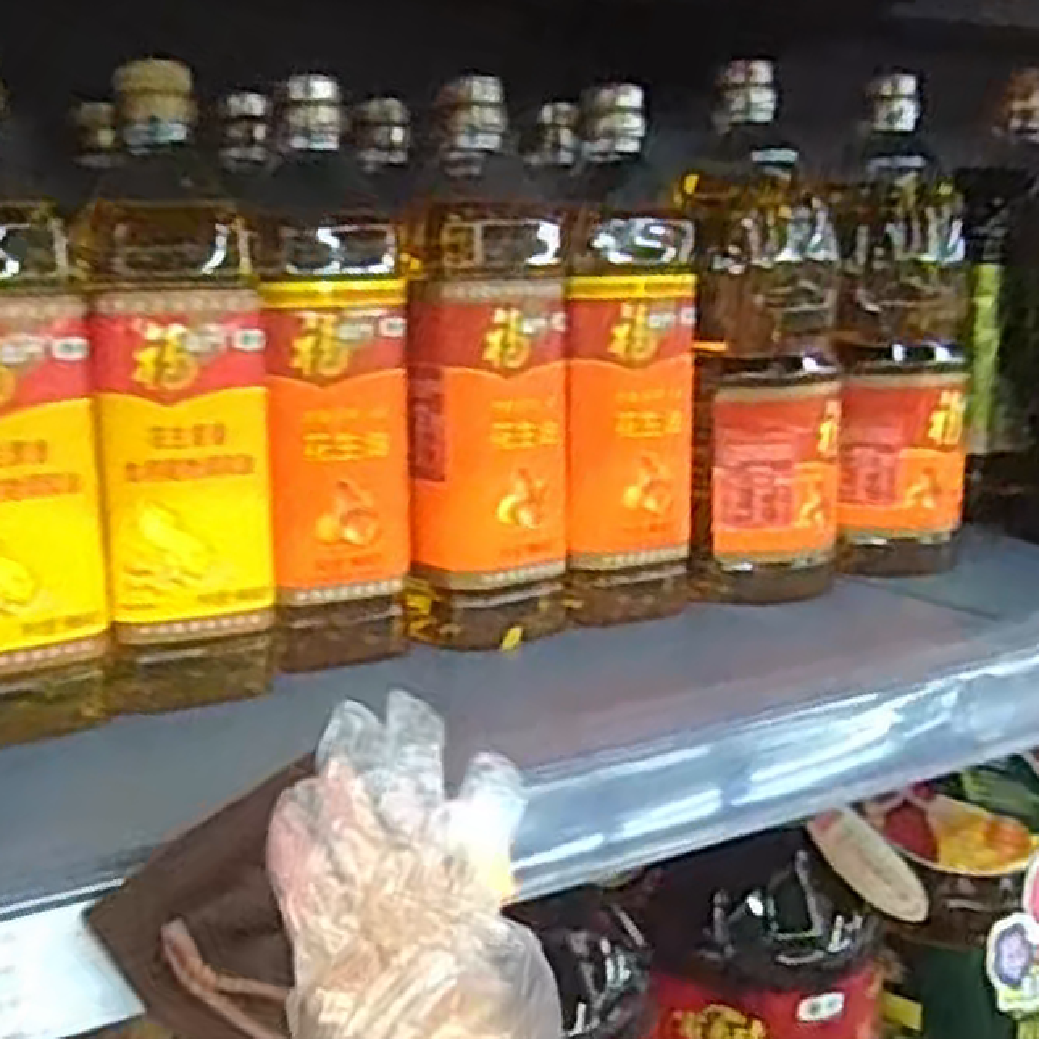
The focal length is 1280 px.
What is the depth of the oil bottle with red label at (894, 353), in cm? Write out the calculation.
Edges: (904, 71), (901, 574)
True size ≈ 27.8 cm
Size in pixels = sqrt((904 - 901)^2 + (574 - 71)^2) = 503 px
Depth = focal length * true size / size in pixels = 1280 * 27.8 / 503 = 70.7 cm
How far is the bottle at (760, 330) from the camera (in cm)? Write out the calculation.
Edges: (753, 57), (773, 603)
True size ≈ 28.3 cm
Size in pixels = sqrt((773 - 753)^2 + (603 - 57)^2) = 546 px
Depth = focal length * true size / size in pixels = 1280 * 28.3 / 546 = 66.3 cm
